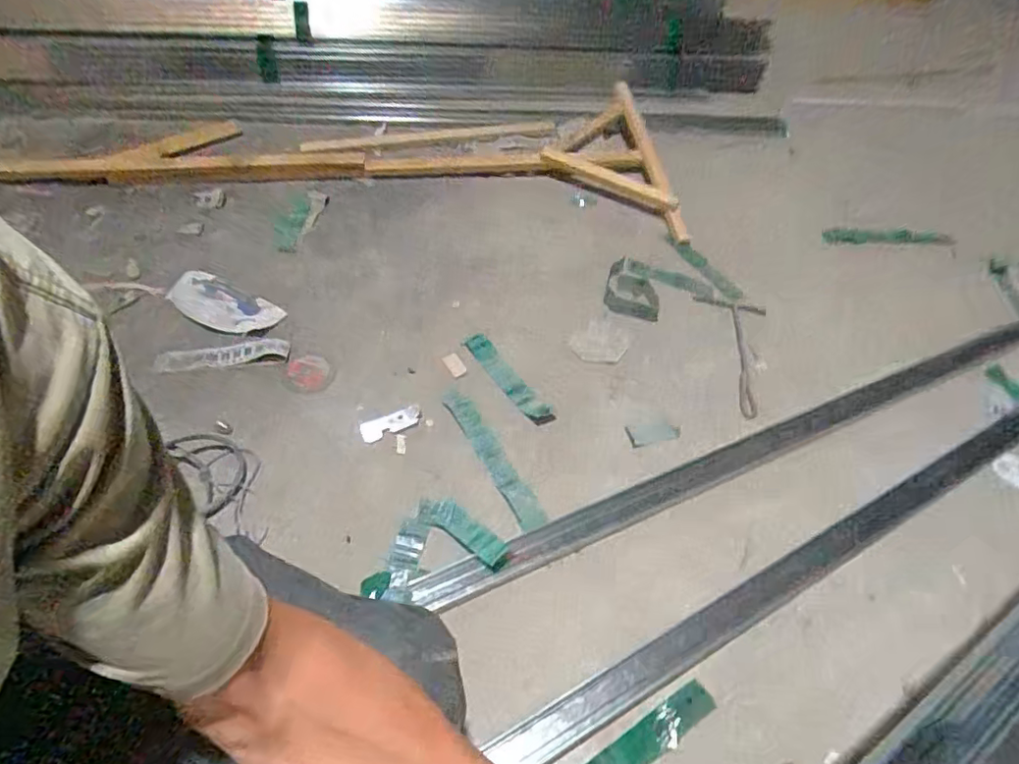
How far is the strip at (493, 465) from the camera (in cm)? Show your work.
Edges: (453, 391), (538, 528)
Actual size ≈ 25.3 cm
Size in pixels = √((538 - 453)² + (528 - 391)²) = 161 px
Focal length ≈ 560 px
Distance = focal length · actual size / size in pixels = 560 · 25.3 / 161 = 88.0 cm
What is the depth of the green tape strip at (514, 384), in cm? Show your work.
Edges: (468, 336), (549, 422)
Actual size ≈ 20.4 cm
Size in pixels = √((549 - 468)² + (422 - 336)²) = 118 px
Distance = focal length · actual size / size in pixels = 560 · 20.4 / 118 = 96.8 cm
